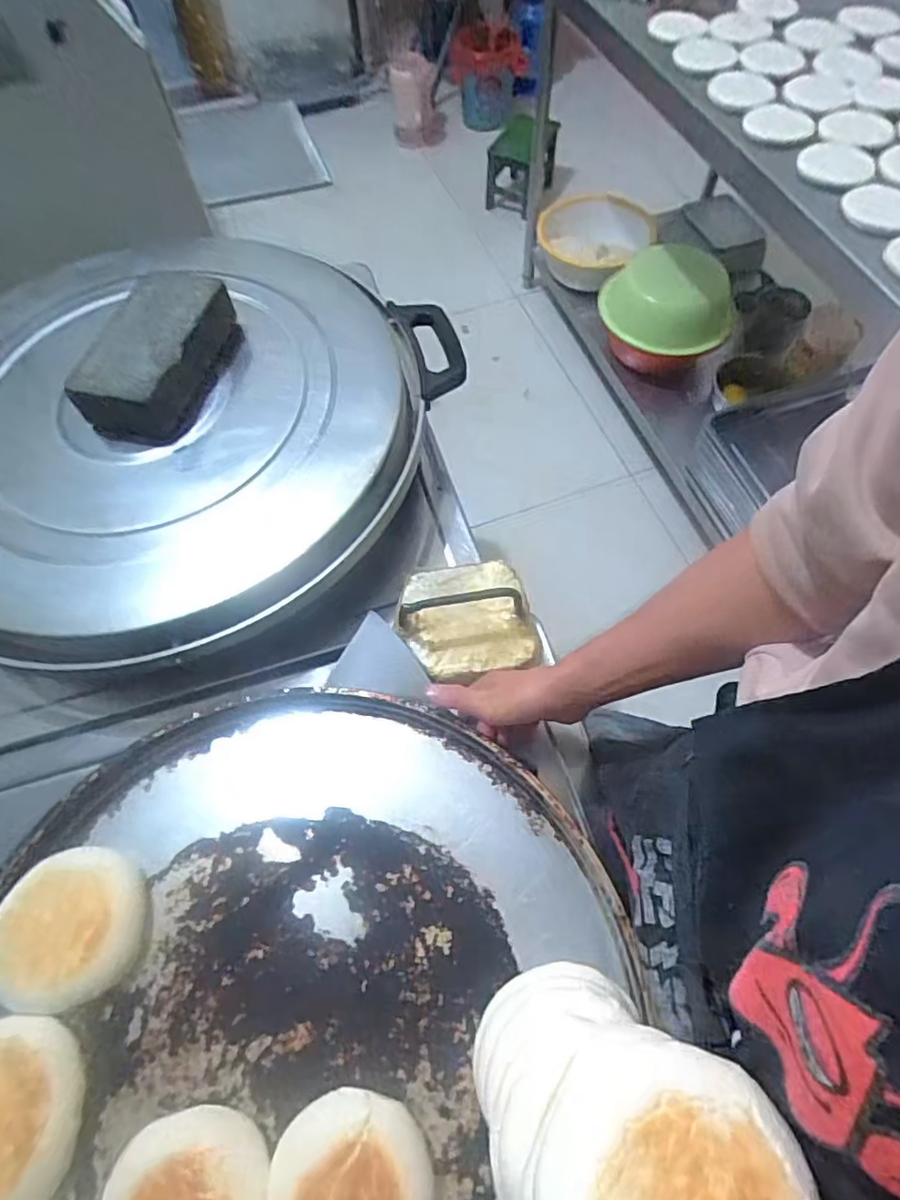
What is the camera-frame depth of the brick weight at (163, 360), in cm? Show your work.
Edges: (217, 278), (105, 437)
True span parallel to the image plane ~ 21.5 cm
Span in pixels = sqrt((217 - 105)**2 + (437 - 278)**2) = 194 px
Focal length ~ 590 px
Depth = focal length * true span / span in pixels = 590 * 21.5 / 194 = 65.4 cm
